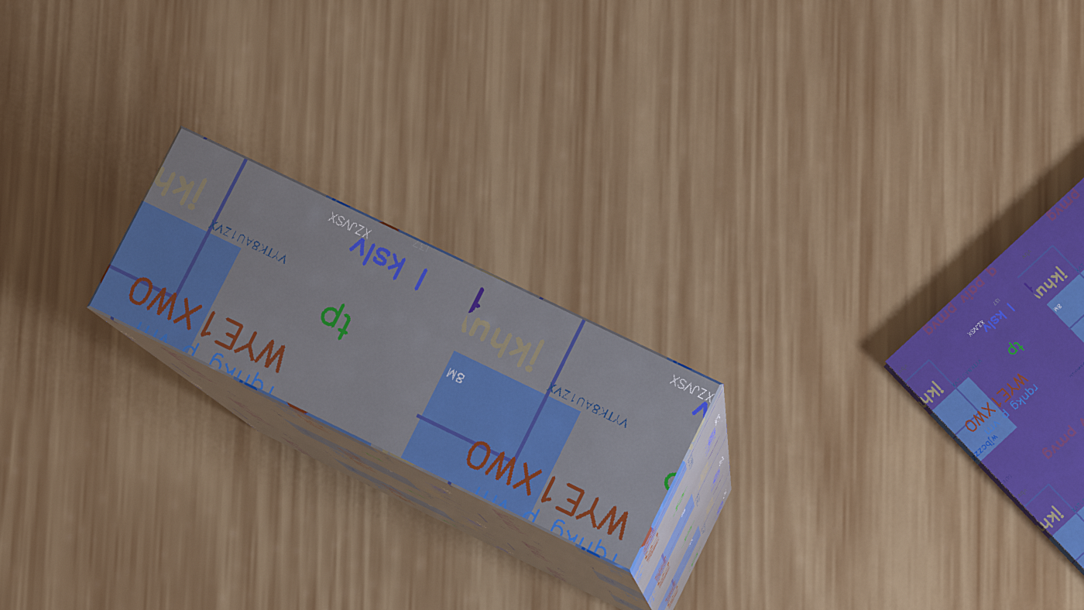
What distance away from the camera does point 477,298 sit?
2.769ft

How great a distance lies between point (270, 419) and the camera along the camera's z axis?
992 mm

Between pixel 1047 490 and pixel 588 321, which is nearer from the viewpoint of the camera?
pixel 588 321

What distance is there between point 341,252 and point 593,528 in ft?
0.365

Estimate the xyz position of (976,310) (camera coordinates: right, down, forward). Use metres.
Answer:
(0.170, 0.002, 1.121)

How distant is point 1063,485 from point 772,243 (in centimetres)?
15.0

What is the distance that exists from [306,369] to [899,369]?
0.346m

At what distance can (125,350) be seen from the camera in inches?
45.60

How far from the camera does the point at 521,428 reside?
837 mm

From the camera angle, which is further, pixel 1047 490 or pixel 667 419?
pixel 1047 490

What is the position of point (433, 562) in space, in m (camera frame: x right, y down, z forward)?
(-0.043, 0.102, 1.135)

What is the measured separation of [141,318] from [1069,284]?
423 millimetres

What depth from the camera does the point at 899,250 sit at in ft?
3.746

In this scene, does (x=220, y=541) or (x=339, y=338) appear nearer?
(x=339, y=338)

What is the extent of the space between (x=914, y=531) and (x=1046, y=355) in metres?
0.086

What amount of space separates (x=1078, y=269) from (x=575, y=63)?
0.717 feet

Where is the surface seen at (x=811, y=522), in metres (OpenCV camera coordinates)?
(0.106, 0.085, 1.126)

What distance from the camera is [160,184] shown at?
2.811 ft

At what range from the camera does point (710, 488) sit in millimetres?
1001

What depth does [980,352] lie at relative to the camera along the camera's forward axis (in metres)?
1.118

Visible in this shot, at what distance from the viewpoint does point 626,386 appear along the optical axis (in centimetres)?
83.6
